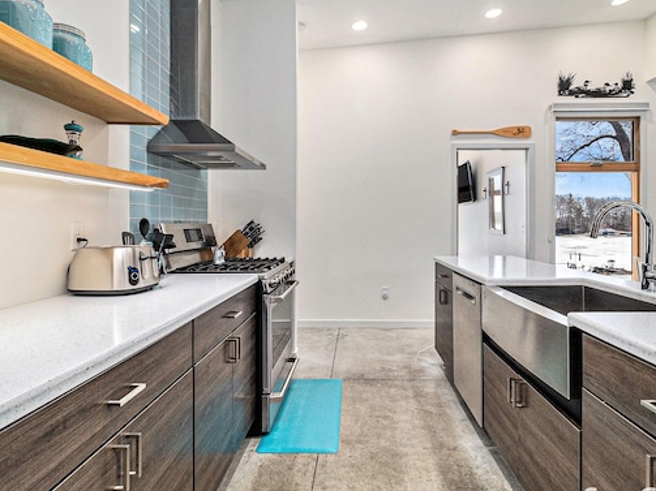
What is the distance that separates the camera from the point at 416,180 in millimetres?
4532

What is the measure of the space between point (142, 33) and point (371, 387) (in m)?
2.73

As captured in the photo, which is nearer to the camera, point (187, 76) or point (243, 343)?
point (243, 343)

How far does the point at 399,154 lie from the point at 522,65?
69.4 inches

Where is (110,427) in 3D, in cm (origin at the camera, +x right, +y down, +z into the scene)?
(-48, 41, 91)

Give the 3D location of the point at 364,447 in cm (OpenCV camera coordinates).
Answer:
(20, 108, 207)

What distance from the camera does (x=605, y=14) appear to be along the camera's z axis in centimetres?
407

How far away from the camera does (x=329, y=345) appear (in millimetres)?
3924

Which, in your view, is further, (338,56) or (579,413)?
(338,56)

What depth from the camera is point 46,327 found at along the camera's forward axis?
1.11 meters

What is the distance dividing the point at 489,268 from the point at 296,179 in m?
1.91

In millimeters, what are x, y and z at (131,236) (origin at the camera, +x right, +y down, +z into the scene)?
(-939, -44, 1960)

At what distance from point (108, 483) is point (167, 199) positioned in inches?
77.2

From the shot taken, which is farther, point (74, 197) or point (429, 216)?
point (429, 216)

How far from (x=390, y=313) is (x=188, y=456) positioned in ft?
11.5

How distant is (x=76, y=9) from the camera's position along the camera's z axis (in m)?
1.78

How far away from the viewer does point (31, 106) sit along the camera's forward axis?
152cm

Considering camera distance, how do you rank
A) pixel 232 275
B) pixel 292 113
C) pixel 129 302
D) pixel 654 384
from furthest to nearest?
pixel 292 113
pixel 232 275
pixel 129 302
pixel 654 384

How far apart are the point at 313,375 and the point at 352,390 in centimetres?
43

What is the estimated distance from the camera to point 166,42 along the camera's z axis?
8.81 feet

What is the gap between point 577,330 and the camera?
1177 millimetres

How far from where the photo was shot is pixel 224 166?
303 cm

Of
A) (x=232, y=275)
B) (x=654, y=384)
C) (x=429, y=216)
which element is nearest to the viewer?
(x=654, y=384)
